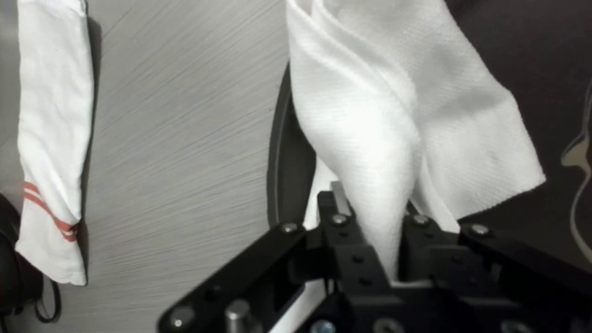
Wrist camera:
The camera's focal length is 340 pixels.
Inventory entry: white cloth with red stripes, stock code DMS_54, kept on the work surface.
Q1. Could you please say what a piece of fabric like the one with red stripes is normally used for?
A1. Wiping or drying things

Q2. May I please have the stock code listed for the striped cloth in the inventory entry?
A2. DMS_54

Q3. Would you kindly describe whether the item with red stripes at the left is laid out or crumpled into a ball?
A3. It is laid out in a long, narrow strip.

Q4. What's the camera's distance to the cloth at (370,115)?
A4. 140 millimetres.

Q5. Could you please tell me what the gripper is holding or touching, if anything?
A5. A white cloth

